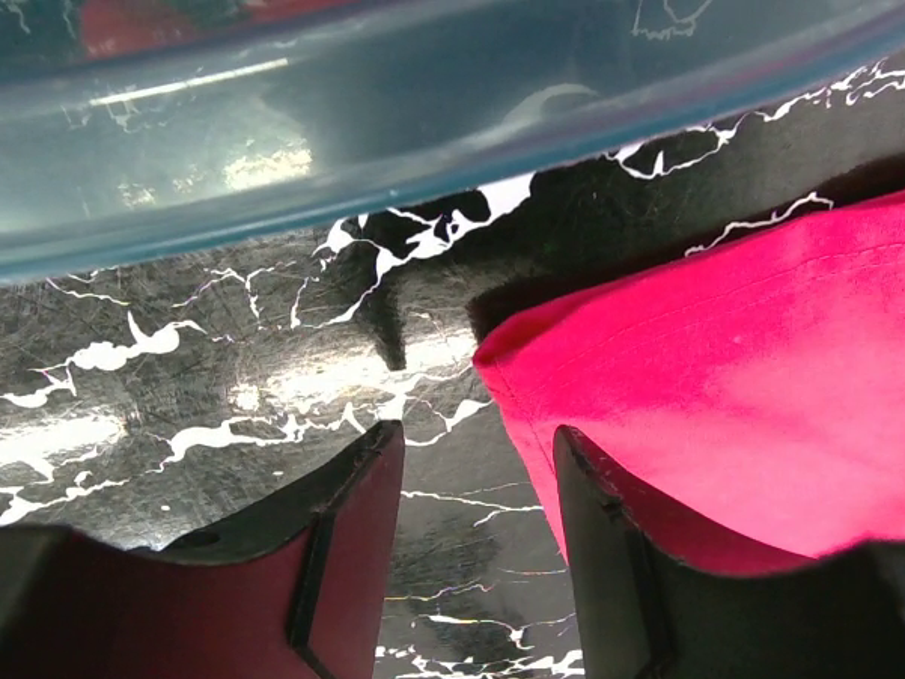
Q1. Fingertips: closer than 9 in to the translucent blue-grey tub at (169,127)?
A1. Yes.

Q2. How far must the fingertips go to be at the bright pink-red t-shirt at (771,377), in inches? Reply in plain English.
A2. Around 3.5 in, I'd say.

